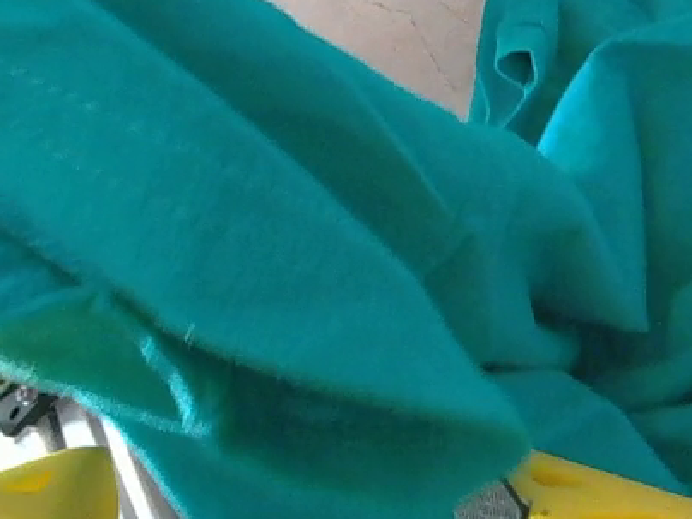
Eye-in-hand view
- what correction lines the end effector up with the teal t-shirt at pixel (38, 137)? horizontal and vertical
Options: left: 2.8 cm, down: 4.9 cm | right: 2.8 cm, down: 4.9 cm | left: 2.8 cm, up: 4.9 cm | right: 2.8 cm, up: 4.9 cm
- left: 2.8 cm, up: 4.9 cm
